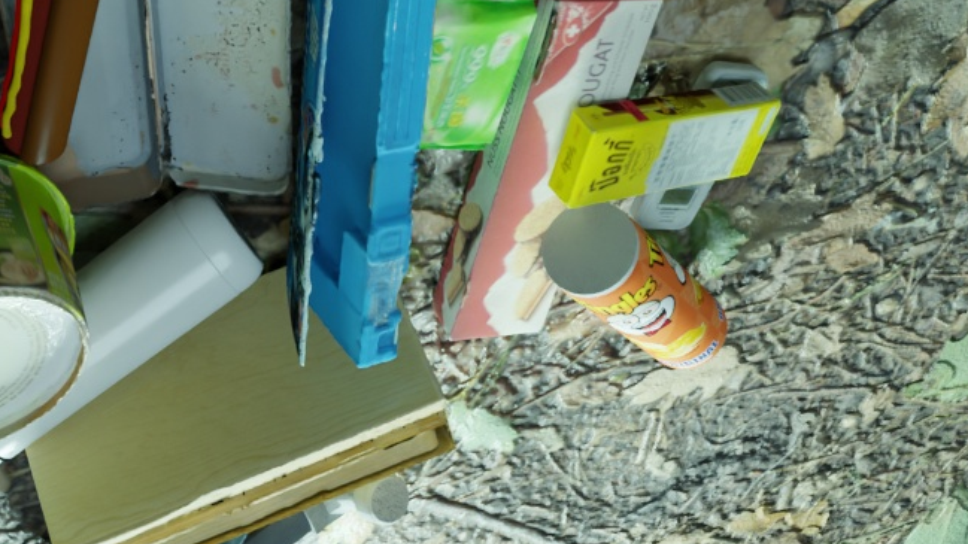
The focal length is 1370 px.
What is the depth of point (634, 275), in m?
0.896
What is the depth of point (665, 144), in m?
0.841
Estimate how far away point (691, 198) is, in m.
0.906
